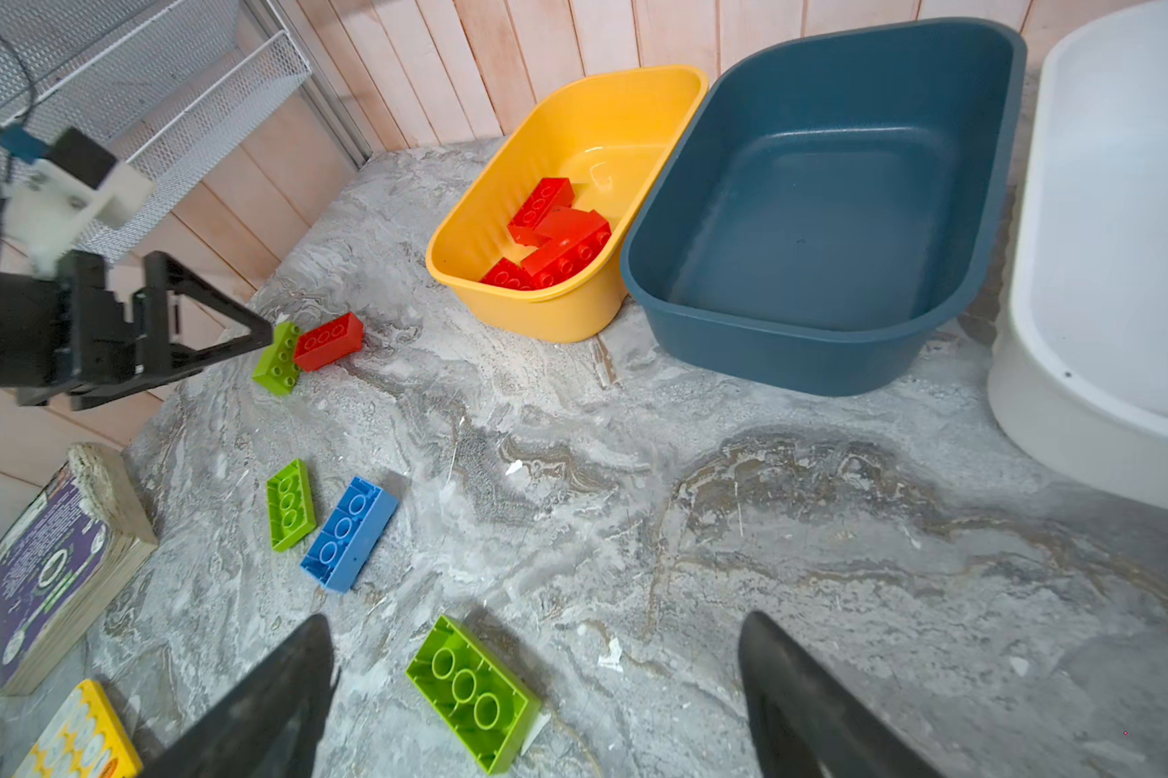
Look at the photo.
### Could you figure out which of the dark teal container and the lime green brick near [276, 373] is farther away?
The lime green brick

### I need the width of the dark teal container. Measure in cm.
Roughly 17.4 cm

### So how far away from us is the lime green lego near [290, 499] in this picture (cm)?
Roughly 35.9 cm

